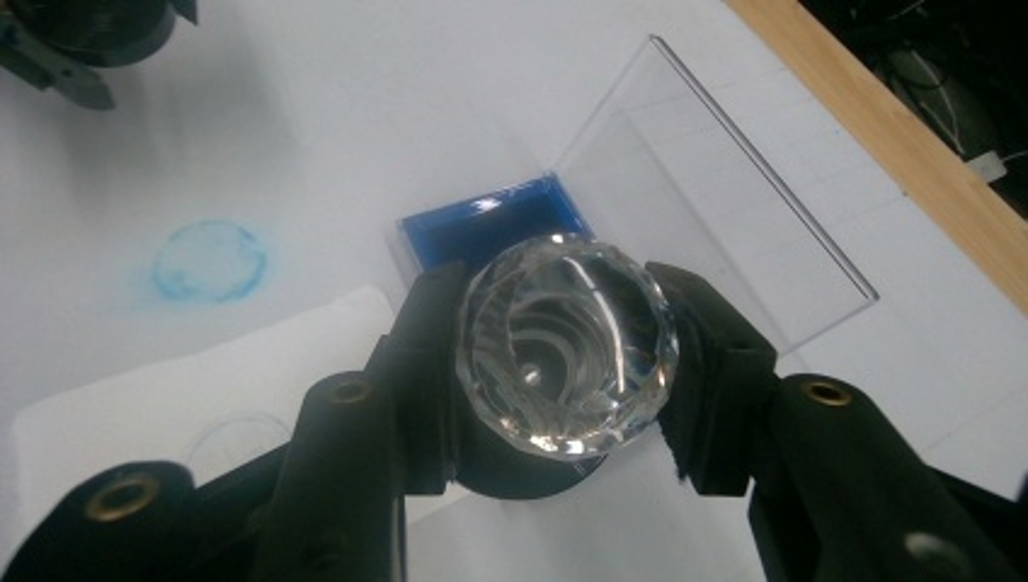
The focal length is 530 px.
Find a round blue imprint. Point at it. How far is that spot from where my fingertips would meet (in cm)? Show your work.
Where the fingertips would meet: pixel (554, 331), depth ~ 11.2 cm
Round blue imprint: pixel (212, 258), depth ~ 24.4 cm
Ahead = object depth - fingertip depth = 24.4 - 11.2 = 13.2 cm
Right of the fingertips ~ -14.9 cm
Down from the fingertips ~ -2.4 cm
Total distance = sqrt(ahead**2 + right**2 + down**2) = sqrt(13.2**2 + (-14.9)**2 + (-2.4)**2) = 20.1 cm
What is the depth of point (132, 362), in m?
0.22
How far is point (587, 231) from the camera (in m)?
0.26
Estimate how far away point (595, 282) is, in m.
0.09
